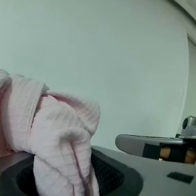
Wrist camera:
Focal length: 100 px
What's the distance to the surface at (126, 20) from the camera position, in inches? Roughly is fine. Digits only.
33
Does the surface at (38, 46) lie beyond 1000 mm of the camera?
Nope
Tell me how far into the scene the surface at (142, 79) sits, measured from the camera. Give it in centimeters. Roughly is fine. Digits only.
91
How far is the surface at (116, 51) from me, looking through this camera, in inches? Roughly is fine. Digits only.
32
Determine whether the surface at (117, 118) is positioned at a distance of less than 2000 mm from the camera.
Yep
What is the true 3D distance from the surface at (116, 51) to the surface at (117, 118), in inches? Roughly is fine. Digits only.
22
